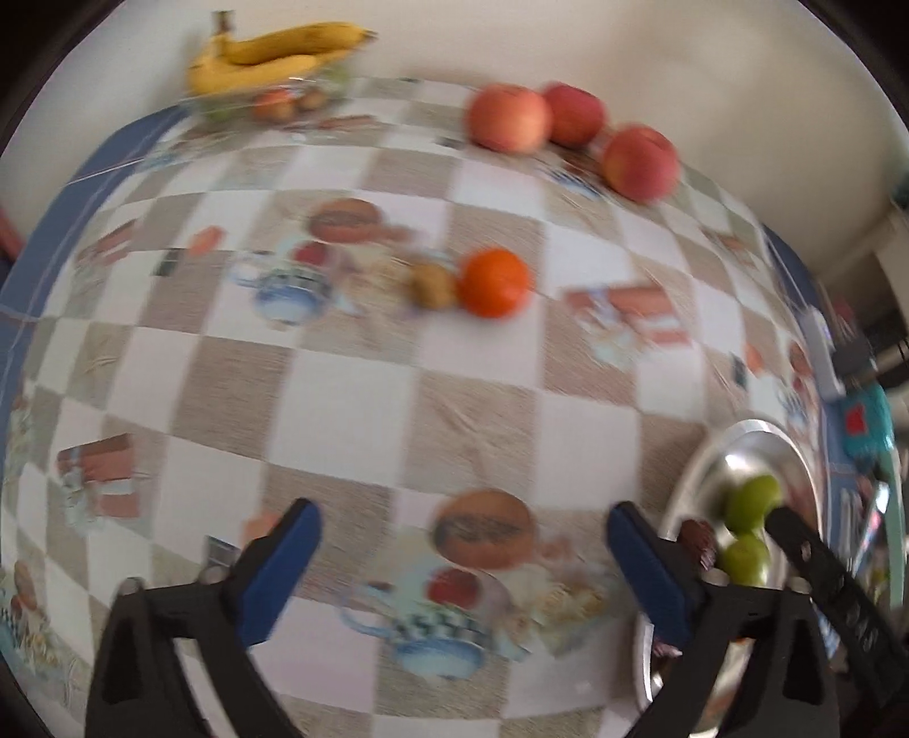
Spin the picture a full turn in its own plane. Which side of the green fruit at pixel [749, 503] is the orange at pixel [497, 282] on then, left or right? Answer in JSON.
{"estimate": "left"}

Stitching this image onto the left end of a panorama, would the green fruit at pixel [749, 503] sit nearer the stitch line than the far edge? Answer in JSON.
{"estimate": "yes"}

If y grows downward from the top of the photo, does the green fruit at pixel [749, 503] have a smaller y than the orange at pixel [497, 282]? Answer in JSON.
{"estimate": "no"}

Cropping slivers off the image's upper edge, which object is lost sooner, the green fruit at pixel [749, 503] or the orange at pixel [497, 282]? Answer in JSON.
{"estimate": "the orange"}

